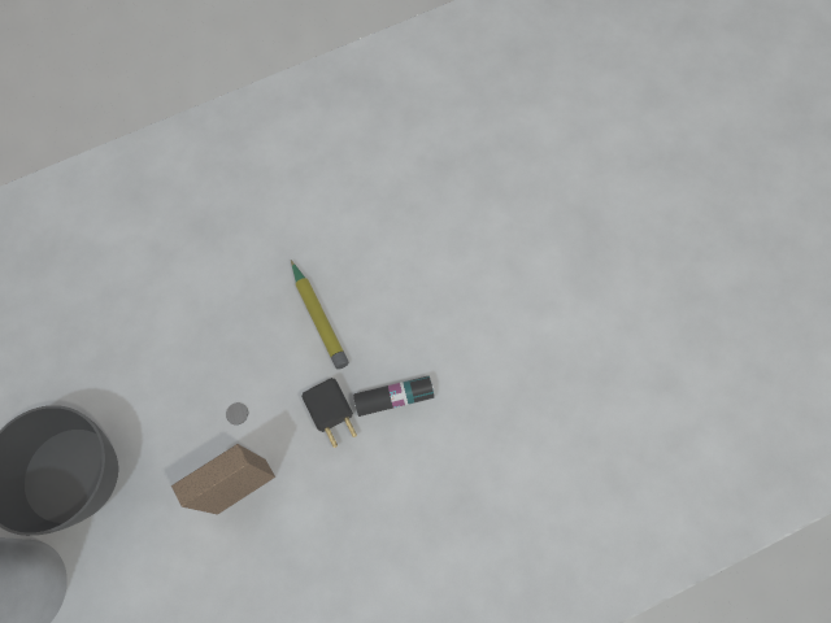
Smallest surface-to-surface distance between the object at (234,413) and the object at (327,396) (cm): 5.3
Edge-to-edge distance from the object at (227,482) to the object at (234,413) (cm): 4.0
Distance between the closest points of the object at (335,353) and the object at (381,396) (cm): 3.0
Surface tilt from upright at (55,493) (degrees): 90
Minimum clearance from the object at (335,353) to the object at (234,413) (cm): 8.8
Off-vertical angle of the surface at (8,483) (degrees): 15
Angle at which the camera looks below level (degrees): 70
